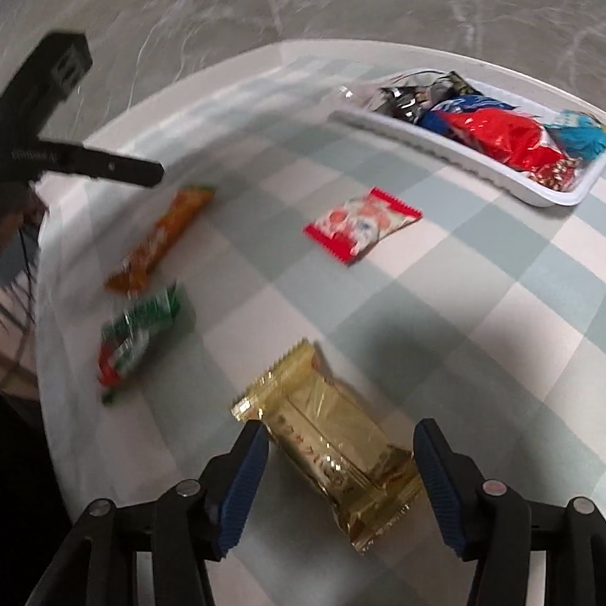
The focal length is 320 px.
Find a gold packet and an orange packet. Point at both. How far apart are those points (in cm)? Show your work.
Gold packet: at (369, 479), depth ≈ 11.8 cm
Orange packet: at (129, 279), depth ≈ 20.1 cm
Gap in the image plane ≈ 19.7 cm
Depth gap = 20.1 - 11.8 = 8.3 cm
Distance = √(gap in the image plane² + depth gap²) = √(19.7² + 8.3²) = 21.4 cm
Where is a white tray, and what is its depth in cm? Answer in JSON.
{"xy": [529, 191], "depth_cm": 18.3}
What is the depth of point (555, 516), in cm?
6.3
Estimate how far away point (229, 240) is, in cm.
22.1
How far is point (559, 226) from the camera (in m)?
0.188
